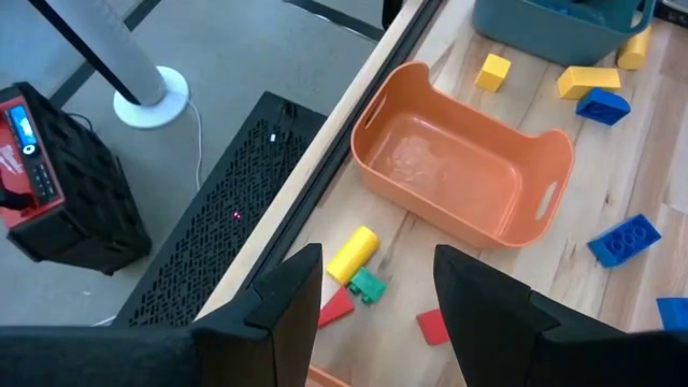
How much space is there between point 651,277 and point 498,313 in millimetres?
448

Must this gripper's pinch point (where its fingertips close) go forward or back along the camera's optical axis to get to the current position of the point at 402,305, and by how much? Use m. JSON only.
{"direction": "forward", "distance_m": 0.260}

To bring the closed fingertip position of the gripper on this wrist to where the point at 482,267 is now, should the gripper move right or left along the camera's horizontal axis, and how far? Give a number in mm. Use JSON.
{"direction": "right", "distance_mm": 23}

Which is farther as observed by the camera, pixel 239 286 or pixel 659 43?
pixel 659 43

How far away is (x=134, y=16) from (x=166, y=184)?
0.873 metres

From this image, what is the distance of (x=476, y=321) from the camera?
7.7 cm

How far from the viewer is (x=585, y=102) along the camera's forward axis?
1.438 feet

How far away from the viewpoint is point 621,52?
0.473 m

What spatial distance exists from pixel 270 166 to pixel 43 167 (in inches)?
26.58

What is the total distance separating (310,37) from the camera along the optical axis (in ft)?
5.125

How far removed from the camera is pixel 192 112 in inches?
56.03

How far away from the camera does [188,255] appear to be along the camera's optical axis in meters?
0.650

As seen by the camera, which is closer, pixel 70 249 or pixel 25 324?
pixel 70 249

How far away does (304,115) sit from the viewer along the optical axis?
74.7 cm

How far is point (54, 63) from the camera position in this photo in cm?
148.8

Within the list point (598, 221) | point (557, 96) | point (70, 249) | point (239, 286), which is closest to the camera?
point (239, 286)

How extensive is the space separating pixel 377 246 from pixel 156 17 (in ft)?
5.737

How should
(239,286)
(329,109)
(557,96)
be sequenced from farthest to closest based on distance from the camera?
(329,109) → (557,96) → (239,286)

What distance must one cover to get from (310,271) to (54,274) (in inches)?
59.70

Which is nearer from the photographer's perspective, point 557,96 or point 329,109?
point 557,96

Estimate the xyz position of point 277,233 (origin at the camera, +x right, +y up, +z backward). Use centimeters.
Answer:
(-7.4, -4.0, -37.4)

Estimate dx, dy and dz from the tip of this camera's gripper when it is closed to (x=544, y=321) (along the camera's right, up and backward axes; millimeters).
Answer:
(23, -2, 51)

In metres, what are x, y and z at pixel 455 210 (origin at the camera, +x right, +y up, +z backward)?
(0.125, -0.015, -0.403)

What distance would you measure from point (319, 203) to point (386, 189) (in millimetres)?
84

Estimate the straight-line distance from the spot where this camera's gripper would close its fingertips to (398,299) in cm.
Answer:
28.1

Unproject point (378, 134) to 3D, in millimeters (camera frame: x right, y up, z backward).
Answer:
(38, 75, -422)

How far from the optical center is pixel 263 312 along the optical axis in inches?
2.47
